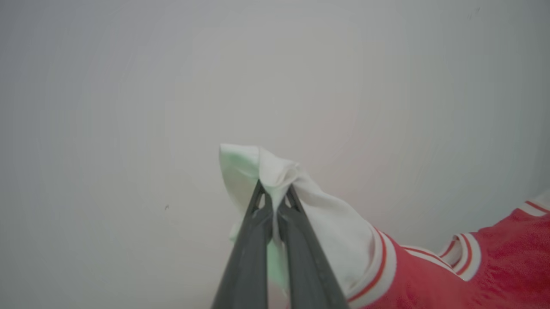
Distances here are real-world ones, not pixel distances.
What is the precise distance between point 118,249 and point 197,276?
0.118 meters

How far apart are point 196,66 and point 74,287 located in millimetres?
378

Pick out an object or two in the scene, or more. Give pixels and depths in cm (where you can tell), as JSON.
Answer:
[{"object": "white sleeve", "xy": [331, 227]}, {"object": "pale wall", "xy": [129, 86], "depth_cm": 32.6}, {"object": "red jersey", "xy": [429, 275]}]

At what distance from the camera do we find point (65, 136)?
0.306 m

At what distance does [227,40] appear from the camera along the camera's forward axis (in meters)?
0.353

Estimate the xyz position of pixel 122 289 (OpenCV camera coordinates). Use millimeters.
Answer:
(-219, 206, 299)

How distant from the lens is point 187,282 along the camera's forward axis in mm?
320

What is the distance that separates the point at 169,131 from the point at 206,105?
0.234ft

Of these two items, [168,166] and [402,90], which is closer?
[168,166]

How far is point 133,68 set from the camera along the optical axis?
0.326m

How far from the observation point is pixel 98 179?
1.007 feet

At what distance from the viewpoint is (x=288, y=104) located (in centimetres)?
37.9

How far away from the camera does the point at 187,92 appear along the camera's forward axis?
346 millimetres

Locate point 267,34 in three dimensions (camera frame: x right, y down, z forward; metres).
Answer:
(-0.010, -0.196, 0.363)

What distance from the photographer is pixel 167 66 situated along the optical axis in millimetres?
338

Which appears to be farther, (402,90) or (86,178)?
(402,90)

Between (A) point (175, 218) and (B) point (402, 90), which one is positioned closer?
(A) point (175, 218)
